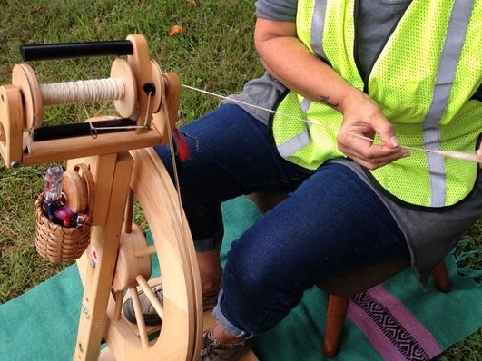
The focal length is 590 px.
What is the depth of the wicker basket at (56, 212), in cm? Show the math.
Edge pixels: (60, 165), (57, 263)
Actual size ≈ 19.2 cm
Size in pixels = √((60 − 57)² + (263 − 165)²) = 98 px
Depth = focal length × actual size / size in pixels = 590 × 19.2 / 98 = 115.6 cm
